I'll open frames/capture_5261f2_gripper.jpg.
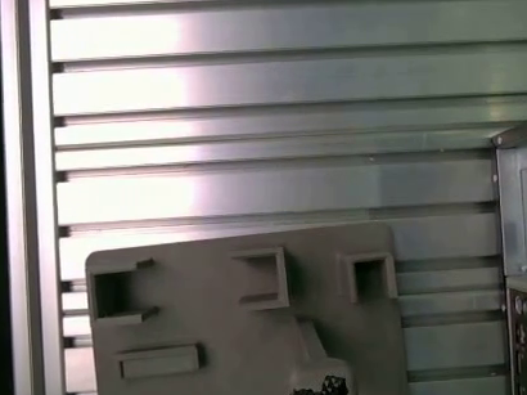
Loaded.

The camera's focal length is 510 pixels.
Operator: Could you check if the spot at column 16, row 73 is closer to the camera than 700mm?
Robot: yes
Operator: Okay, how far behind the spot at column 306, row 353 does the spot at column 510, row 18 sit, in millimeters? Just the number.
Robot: 119
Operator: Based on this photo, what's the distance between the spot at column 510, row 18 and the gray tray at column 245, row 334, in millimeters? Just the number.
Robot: 303
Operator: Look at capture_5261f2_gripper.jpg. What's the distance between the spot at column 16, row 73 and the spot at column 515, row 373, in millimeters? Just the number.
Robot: 414
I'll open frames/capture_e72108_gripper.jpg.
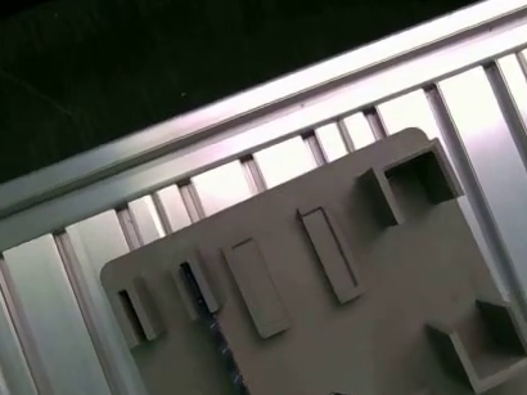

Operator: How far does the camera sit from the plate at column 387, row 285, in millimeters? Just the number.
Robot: 289
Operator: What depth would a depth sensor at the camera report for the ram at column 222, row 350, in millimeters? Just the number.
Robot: 276
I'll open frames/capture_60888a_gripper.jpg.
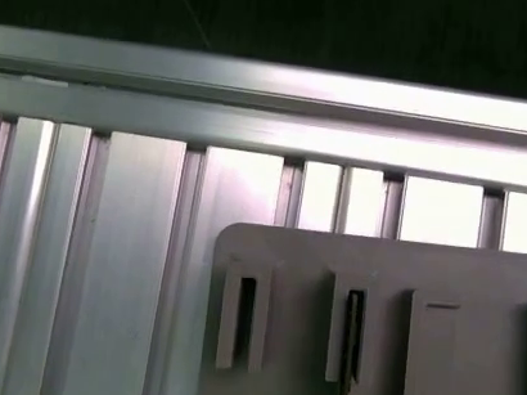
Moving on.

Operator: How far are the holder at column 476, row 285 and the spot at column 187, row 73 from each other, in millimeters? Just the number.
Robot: 139
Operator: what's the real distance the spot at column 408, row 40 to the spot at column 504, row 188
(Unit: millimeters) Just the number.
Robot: 872
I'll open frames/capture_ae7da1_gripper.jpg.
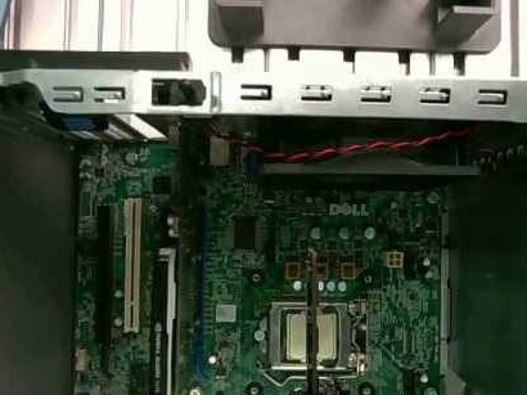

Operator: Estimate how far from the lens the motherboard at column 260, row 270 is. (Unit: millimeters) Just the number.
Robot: 339
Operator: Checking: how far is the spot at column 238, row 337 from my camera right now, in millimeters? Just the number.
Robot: 337
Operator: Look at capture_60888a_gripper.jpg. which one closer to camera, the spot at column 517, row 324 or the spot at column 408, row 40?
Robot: spot at column 517, row 324
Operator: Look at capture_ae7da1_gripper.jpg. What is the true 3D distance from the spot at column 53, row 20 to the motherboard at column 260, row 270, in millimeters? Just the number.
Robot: 228
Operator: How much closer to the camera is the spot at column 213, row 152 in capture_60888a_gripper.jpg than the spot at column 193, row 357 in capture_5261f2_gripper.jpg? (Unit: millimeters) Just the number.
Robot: 141
